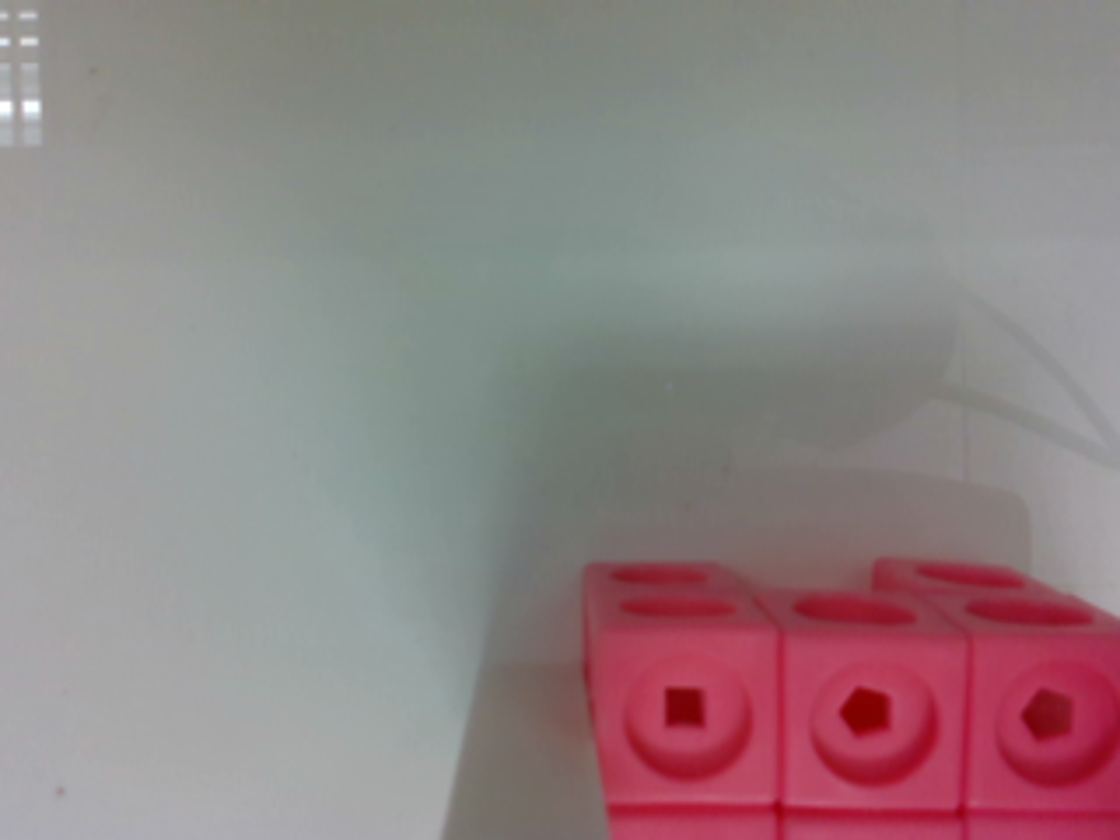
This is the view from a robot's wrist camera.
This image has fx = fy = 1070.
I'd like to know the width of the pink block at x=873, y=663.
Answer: 1.9 cm
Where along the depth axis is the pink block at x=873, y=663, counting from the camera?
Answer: 11.6 cm
